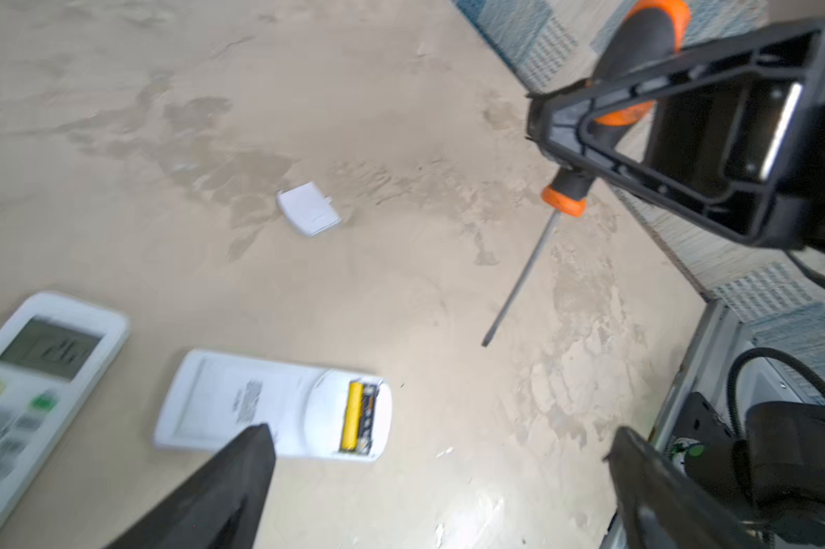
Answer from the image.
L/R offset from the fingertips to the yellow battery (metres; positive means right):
-0.062
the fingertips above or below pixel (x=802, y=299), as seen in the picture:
below
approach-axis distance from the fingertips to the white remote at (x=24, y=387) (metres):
0.083
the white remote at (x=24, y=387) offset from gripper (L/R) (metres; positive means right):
-0.230
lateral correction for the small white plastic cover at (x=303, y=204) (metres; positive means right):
-0.125
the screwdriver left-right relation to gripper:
right
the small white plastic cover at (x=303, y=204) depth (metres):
0.335
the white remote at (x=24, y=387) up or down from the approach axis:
down
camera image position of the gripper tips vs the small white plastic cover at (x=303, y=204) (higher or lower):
lower
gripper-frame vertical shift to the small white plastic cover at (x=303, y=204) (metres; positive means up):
-0.030
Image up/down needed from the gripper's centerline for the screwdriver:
up
